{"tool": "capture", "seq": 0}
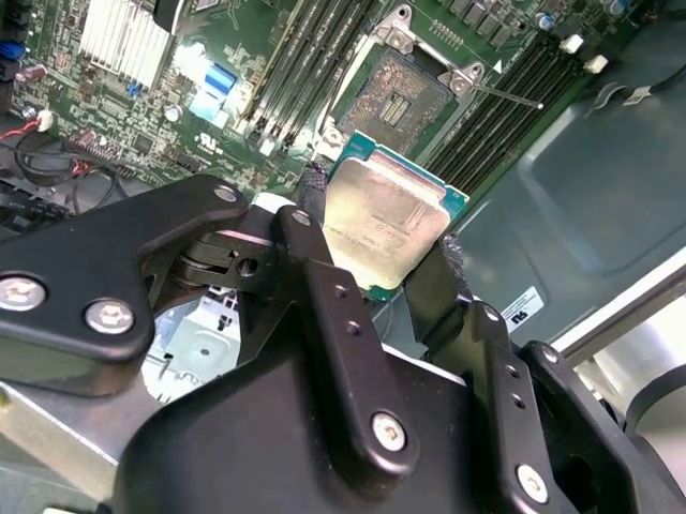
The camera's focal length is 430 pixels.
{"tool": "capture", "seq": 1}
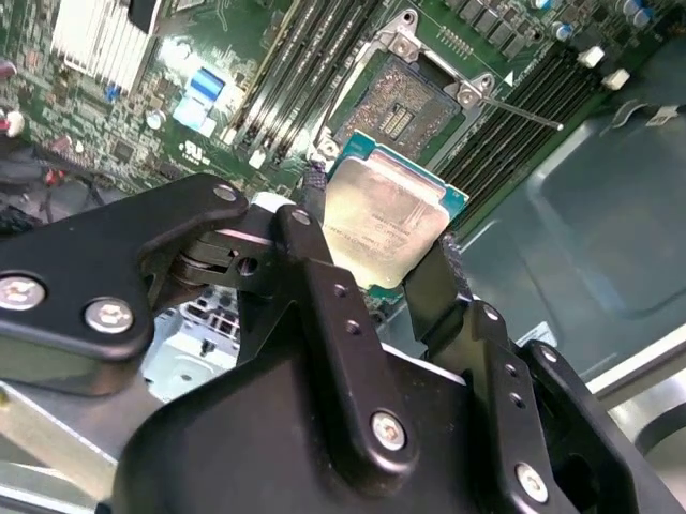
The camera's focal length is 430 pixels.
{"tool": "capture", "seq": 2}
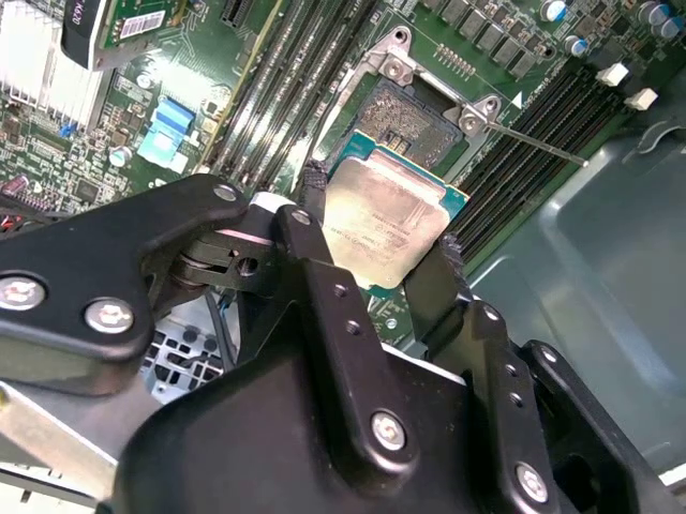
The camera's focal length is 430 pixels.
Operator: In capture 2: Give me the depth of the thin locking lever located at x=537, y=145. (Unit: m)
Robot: Estimated at 0.215 metres.
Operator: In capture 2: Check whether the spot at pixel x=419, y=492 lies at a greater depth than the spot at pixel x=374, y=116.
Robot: No.
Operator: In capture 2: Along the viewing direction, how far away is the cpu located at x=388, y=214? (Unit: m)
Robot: It's 0.141 metres away.
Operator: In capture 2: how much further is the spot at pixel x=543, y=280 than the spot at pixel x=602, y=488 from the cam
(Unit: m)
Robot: I'd say 0.132 metres.
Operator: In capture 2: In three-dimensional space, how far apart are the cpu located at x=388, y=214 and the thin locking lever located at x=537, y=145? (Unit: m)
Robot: Around 0.120 metres.
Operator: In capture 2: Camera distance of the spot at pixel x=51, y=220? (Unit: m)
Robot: The camera is 0.247 metres from the spot at pixel x=51, y=220.
